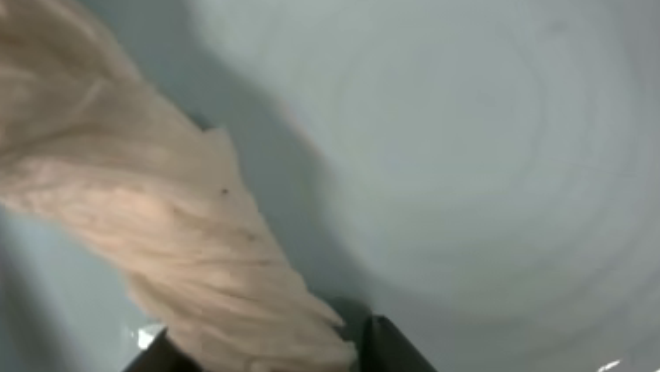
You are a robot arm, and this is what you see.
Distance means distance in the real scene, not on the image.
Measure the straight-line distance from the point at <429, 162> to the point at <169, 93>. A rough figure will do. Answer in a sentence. The distance is about 2 in.
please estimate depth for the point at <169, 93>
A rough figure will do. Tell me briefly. 4 in, roughly.
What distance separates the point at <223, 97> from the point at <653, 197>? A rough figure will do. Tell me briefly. About 3 in.
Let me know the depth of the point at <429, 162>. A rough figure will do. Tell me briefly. 4 in or so.
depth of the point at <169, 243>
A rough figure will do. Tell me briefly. Close to 3 in.
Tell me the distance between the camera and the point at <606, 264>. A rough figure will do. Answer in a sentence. It's roughly 4 in from the lens.
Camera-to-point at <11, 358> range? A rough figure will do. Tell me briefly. Close to 4 in.
